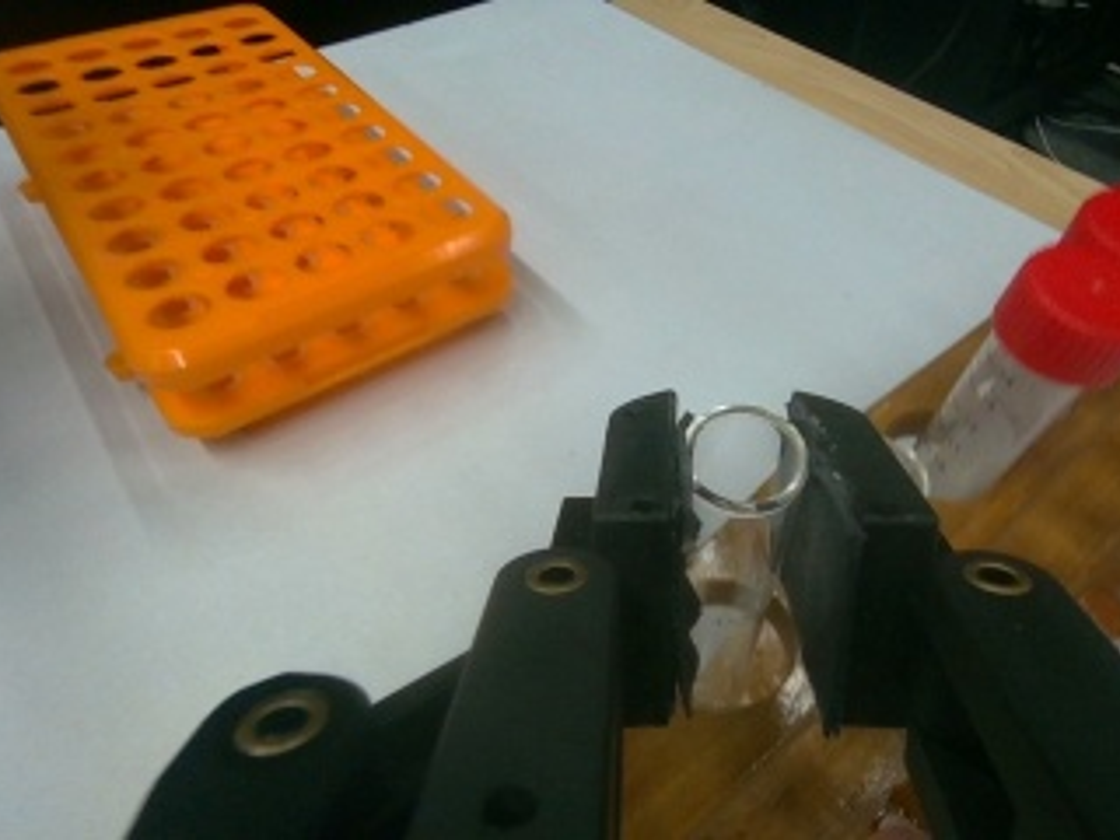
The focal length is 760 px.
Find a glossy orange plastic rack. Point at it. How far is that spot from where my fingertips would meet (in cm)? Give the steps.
Where the fingertips would meet: at (716, 463), depth: about 11.2 cm
Glossy orange plastic rack: at (288, 246), depth: about 24.8 cm
Forward = object depth - fingertip depth = 24.8 - 11.2 = 13.6 cm
Right of the fingertips: about -12.9 cm
Down from the fingertips: about -6.3 cm
Straight-line distance = sqrt(forward^2 + right^2 + down^2) = sqrt(13.6^2 + (-12.9)^2 + (-6.3)^2) = 19.8 cm
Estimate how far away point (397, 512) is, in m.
0.238
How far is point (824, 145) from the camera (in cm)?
39.9
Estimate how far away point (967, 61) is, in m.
1.412
